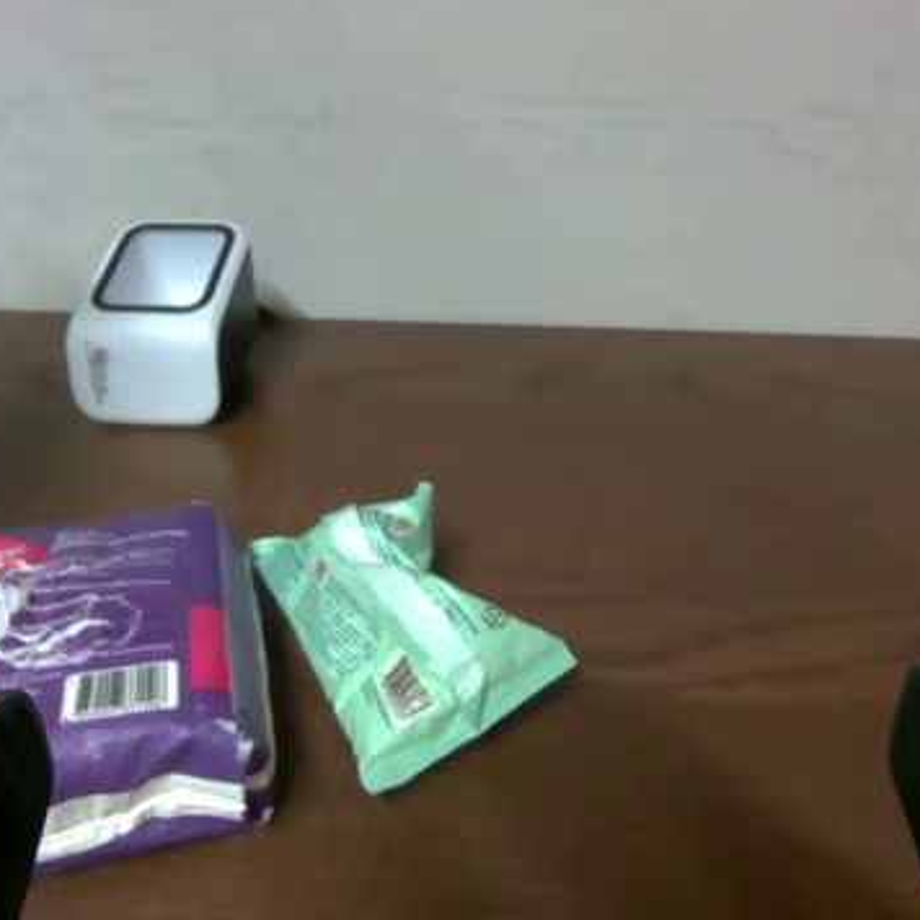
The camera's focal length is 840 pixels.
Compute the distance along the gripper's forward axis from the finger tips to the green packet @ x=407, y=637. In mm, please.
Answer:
166 millimetres
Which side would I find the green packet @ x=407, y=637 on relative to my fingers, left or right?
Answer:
Left
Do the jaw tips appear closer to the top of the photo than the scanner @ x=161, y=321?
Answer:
No
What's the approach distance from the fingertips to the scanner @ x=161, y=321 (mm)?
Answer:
377 millimetres
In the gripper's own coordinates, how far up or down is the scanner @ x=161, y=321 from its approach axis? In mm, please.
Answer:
55 millimetres down
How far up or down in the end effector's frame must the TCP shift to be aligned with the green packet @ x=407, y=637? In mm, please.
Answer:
108 millimetres down
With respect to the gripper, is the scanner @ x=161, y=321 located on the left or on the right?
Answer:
Left
